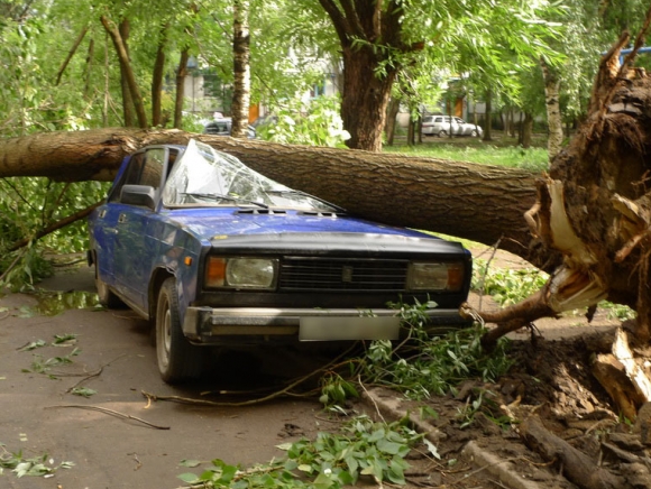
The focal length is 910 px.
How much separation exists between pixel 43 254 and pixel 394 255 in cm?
679

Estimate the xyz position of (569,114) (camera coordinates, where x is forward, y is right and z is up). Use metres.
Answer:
(26.75, 7.18, 3.81)

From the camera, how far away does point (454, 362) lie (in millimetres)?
5827

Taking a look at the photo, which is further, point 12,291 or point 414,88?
point 414,88

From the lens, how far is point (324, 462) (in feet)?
14.7

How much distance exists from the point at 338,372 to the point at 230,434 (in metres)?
1.22

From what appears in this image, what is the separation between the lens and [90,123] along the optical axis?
14.3 m

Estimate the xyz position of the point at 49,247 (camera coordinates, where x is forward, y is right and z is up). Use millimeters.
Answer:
(12503, -3790, -39)

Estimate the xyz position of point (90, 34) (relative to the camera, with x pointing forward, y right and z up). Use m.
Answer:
(18.09, -4.68, 4.19)

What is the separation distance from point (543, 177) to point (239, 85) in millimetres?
9967

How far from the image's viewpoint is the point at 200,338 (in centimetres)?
552

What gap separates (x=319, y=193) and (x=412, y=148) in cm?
3560

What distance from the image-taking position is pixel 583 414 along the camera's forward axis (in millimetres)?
5289

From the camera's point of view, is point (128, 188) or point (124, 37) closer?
point (128, 188)

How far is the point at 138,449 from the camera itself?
4.92m

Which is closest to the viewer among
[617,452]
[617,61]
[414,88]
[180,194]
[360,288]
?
[617,452]

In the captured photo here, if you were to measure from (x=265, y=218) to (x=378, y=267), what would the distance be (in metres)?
1.02

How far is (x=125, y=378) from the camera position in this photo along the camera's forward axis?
6.48 metres

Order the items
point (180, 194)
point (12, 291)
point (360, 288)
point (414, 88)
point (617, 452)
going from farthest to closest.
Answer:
point (414, 88)
point (12, 291)
point (180, 194)
point (360, 288)
point (617, 452)

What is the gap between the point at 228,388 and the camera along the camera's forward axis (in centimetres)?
625

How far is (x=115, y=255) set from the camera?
313 inches

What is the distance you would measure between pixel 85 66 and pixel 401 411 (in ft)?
53.1

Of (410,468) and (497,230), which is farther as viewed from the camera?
(497,230)
